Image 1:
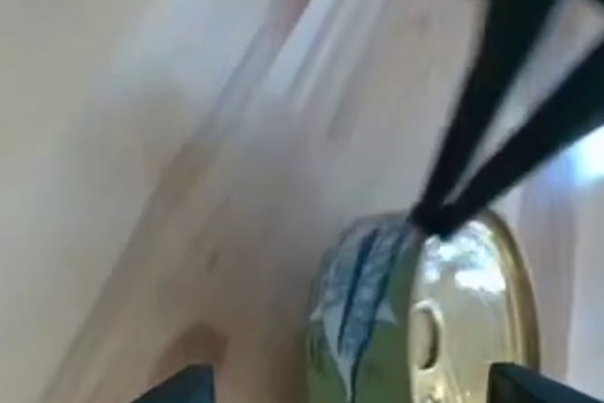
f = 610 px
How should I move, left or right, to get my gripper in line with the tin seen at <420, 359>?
right
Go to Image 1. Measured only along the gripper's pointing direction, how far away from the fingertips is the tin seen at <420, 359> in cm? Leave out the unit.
4.0
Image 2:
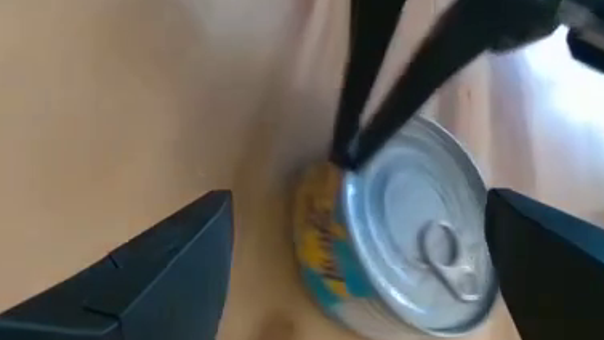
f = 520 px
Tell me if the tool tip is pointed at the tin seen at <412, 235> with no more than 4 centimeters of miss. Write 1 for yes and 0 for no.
0
